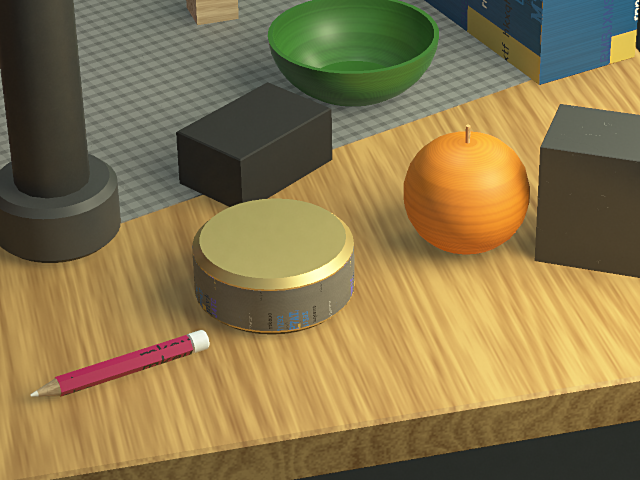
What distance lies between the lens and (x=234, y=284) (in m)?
1.015

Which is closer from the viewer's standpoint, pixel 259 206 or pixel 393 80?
pixel 259 206

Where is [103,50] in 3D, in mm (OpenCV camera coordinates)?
(-141, -123, 1298)

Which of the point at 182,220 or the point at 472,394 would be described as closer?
the point at 472,394

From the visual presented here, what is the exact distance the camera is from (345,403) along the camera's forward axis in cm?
98.1

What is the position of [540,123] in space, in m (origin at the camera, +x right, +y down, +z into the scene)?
(0.134, -0.071, 1.210)

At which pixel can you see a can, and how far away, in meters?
[273, 266], 1.021 meters

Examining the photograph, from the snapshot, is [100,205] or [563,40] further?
[563,40]

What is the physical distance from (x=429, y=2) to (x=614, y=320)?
37.8cm

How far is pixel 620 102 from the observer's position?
123.0cm

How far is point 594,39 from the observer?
1.253m

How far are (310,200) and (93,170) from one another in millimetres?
127

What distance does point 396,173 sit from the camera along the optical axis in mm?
1164

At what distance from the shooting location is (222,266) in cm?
102.2

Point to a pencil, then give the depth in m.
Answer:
(125, 365), 0.998 m

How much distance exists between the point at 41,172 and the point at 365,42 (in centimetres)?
28.5

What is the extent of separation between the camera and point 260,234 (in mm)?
1047

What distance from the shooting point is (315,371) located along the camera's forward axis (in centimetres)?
100.4

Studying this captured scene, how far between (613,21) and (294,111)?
0.762 ft
